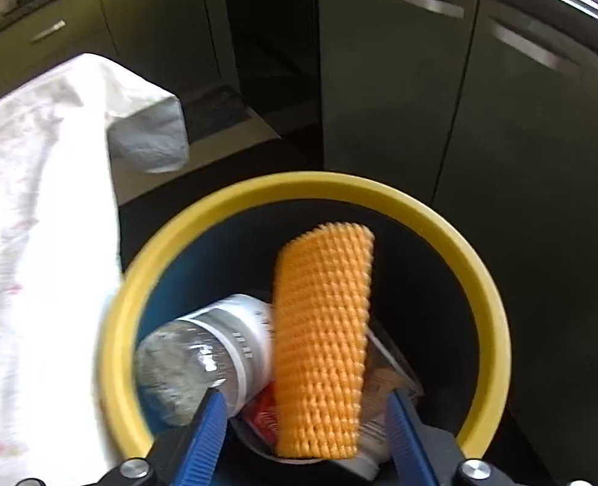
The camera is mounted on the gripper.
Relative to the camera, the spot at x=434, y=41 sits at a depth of 472 mm.
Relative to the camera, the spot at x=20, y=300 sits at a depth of 157 mm.
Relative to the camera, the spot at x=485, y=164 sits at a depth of 499 mm.
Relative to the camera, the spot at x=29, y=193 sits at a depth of 215 mm.
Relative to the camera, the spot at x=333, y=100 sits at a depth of 828 mm.
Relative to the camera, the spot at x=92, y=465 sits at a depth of 137 mm.
